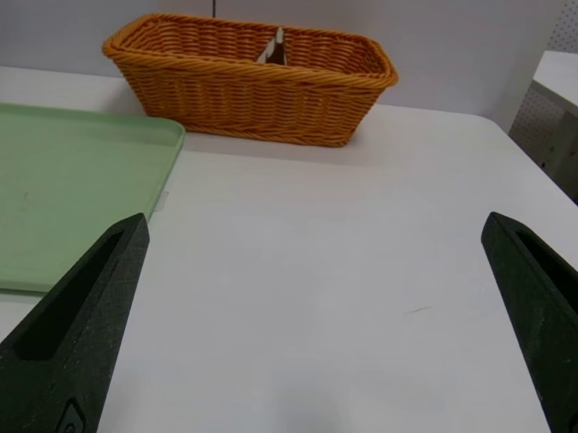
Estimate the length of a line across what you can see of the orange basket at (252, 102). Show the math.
True span ≈ 25.9 cm
Edges: (116, 65), (381, 95)
Span in pixels = √((381 − 116)² + (95 − 65)²) = 267 px
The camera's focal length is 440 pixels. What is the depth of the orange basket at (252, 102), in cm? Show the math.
Distance = focal length × true span / span in pixels = 440 × 25.9 / 267 = 42.7 cm
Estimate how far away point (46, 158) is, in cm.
40.2
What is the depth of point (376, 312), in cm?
28.8
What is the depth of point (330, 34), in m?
0.546
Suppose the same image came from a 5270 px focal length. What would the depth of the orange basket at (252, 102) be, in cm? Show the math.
Distance = focal length × true span / span in pixels = 5270 × 25.9 / 267 = 511.2 cm
